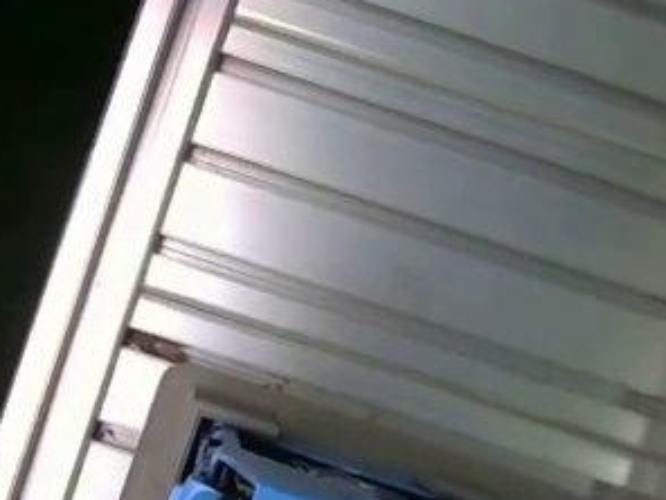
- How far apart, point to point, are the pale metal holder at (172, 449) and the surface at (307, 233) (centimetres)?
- 10.2 cm
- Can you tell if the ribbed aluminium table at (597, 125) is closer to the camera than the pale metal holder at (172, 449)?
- no
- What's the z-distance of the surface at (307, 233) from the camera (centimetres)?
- 36.7 cm
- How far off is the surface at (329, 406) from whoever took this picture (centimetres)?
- 36.2 cm
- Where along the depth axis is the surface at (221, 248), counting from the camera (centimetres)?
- 36.1 cm
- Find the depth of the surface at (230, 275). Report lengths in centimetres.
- 36.3 cm
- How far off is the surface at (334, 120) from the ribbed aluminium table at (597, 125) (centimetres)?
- 11.0 cm
